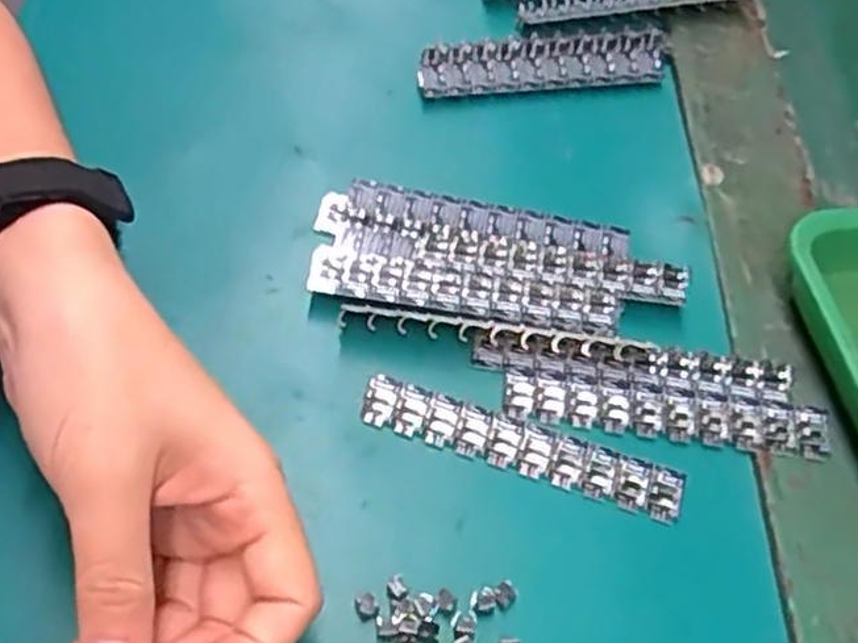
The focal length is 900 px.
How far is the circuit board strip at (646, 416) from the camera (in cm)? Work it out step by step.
Edge pixels: (503, 396), (829, 437)
True size ≈ 11.3 cm
Apparent size = √((829 - 503)² + (437 - 396)²) = 329 px
Distance from the camera = focal length · true size / apparent size = 900 · 11.3 / 329 = 30.9 cm
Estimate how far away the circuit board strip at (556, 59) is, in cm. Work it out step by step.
Edge pixels: (416, 73), (665, 56)
True size ≈ 11.1 cm
Apparent size = √((665 - 416)² + (73 - 56)²) = 250 px
Distance from the camera = focal length · true size / apparent size = 900 · 11.1 / 250 = 40.0 cm
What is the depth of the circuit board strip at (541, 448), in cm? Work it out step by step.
Edge pixels: (363, 396), (682, 501)
True size ≈ 11.4 cm
Apparent size = √((682 - 363)² + (501 - 396)²) = 336 px
Distance from the camera = focal length · true size / apparent size = 900 · 11.4 / 336 = 30.5 cm
